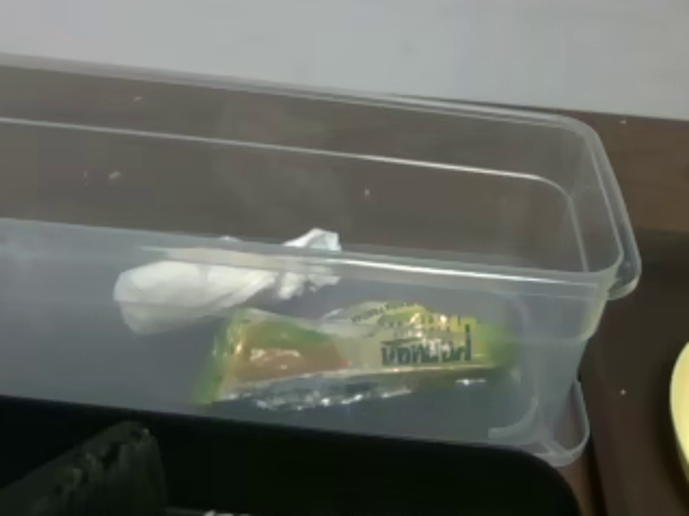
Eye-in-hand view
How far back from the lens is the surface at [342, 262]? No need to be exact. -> It's 9 in away.
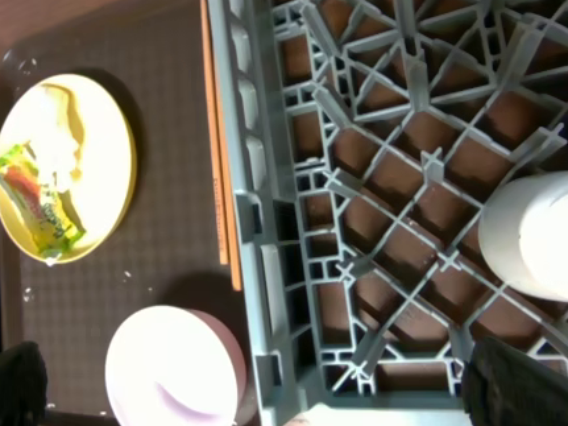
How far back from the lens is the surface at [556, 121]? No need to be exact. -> It's 11 in away.
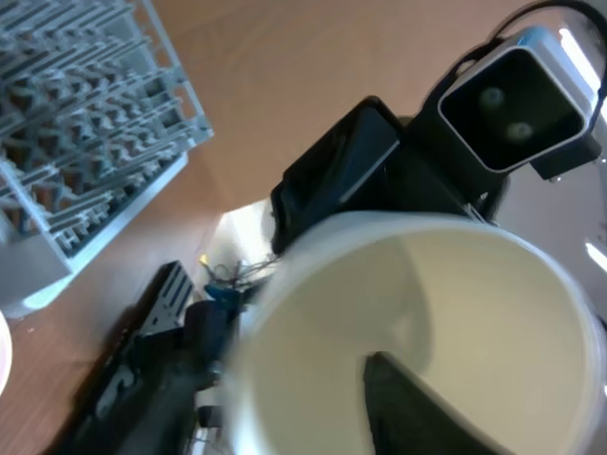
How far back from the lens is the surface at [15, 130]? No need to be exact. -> It's 17 in away.
